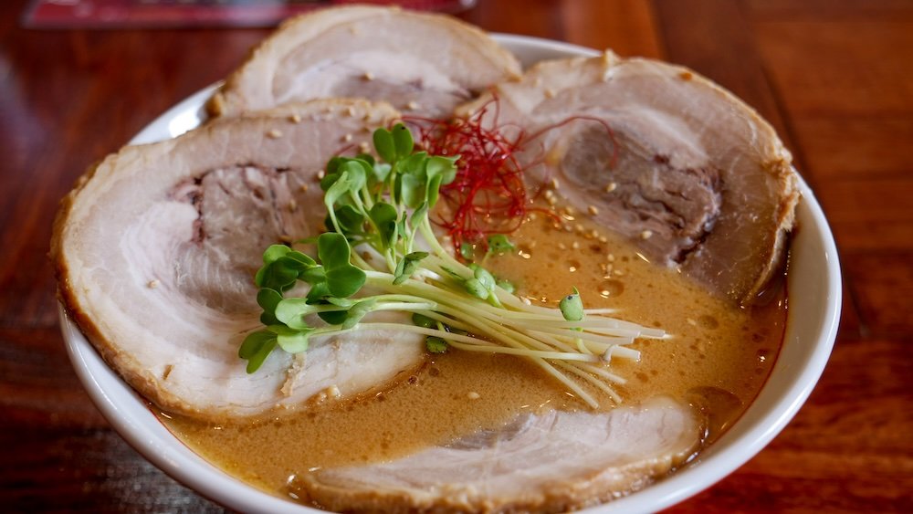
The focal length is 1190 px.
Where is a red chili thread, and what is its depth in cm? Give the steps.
Position in the image: (486, 173)
Endpoints: (475, 244), (497, 96)
Apparent size = √((497 − 475)² + (244 − 96)²) = 150 px
Physical size ≈ 4.1 cm
Depth = focal length × physical size / apparent size = 1190 × 4.1 / 150 = 32.5 cm
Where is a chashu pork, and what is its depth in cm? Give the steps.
Position in the image: (207, 258)
Endpoints: (155, 401), (281, 108)
Apparent size = √((281 − 155)² + (401 − 108)²) = 319 px
Physical size ≈ 7.9 cm
Depth = focal length × physical size / apparent size = 1190 × 7.9 / 319 = 29.5 cm
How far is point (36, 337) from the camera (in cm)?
34.6
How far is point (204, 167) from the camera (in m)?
0.313
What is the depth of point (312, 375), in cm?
28.0
